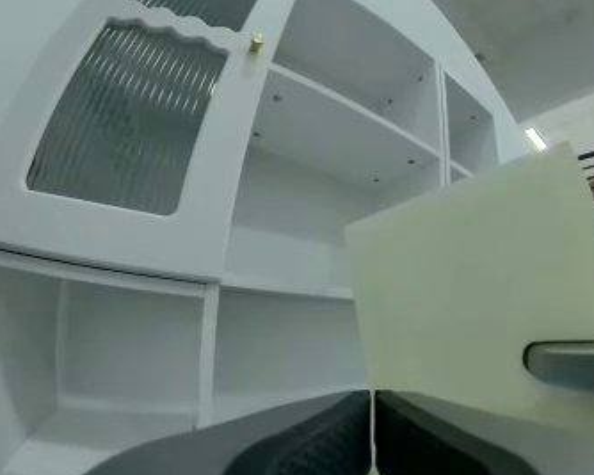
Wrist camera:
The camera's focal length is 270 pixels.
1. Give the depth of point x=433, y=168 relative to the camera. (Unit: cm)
53.2 cm
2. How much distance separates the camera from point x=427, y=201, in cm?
21.0 cm
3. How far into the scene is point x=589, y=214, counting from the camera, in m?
0.114 m
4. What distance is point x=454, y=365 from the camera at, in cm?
17.7 cm
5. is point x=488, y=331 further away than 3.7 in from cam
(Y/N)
Y
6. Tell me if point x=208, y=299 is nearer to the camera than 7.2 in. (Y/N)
N
